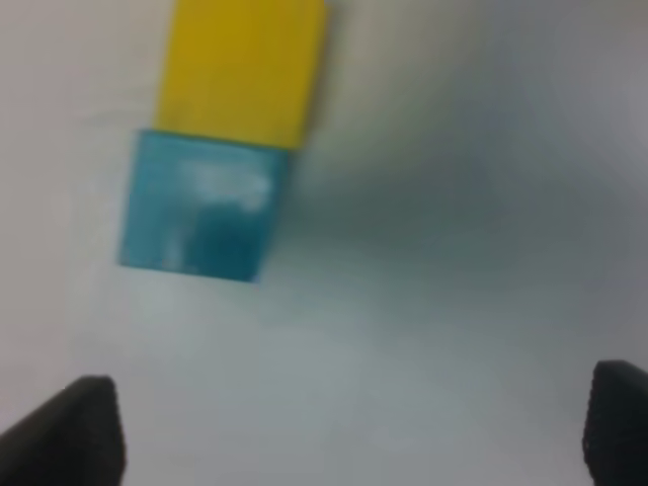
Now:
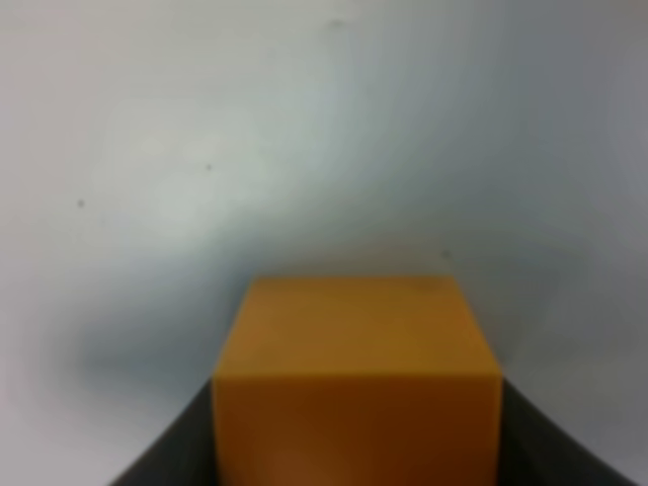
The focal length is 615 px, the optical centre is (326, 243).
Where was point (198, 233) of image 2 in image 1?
out of view
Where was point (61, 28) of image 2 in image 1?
out of view
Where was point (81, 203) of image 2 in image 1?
out of view
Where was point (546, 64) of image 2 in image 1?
out of view
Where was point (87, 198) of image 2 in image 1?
out of view
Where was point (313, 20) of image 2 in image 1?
out of view
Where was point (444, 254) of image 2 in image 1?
out of view
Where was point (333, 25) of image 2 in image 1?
out of view
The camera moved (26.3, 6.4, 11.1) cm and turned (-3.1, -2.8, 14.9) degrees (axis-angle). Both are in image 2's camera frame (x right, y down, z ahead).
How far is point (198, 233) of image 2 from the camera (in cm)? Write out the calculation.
Match in image 1: out of view, so can't triangulate
Estimated depth ≈ 12.1 cm
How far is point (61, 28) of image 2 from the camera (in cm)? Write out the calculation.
Match in image 1: out of view, so can't triangulate
Estimated depth ≈ 11.3 cm
